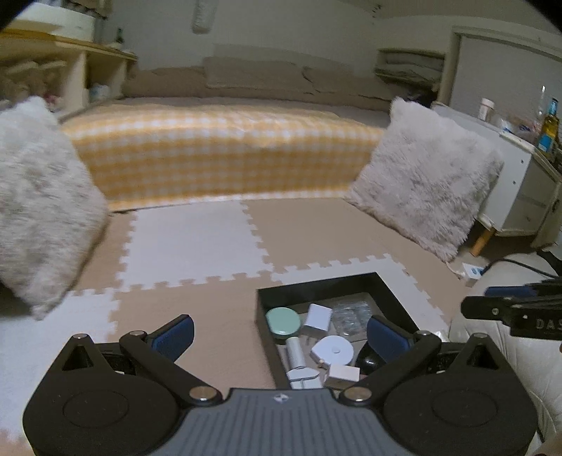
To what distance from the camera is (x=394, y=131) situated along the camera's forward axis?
2.049 ft

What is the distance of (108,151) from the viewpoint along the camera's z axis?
18.66 inches

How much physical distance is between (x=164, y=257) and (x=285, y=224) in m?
0.290

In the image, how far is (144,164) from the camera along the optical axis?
1.756 feet

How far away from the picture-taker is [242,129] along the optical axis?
0.560m

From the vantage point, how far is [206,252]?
50.6cm

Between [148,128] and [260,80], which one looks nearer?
[148,128]

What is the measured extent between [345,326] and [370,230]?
0.345 m

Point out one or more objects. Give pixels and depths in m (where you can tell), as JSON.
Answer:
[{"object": "white cabinet", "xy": [520, 182]}, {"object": "white round tape", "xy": [333, 350], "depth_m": 0.338}, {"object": "clear blister pack", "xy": [351, 316]}, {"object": "black open box", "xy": [383, 285], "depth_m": 0.387}, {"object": "mint round case", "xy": [283, 321], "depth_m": 0.360}, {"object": "white charger", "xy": [317, 318], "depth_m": 0.375}]

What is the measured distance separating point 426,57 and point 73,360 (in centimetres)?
223.3

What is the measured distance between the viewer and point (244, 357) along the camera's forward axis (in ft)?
1.107

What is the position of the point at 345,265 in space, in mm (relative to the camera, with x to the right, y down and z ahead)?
(133, 20, 525)

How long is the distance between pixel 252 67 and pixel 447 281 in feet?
5.797

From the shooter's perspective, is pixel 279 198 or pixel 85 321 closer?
pixel 85 321

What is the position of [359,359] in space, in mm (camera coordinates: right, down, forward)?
(108, 141, 328)

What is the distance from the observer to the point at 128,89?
114.3 centimetres

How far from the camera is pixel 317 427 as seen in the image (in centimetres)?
4.9

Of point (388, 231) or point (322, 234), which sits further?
point (388, 231)
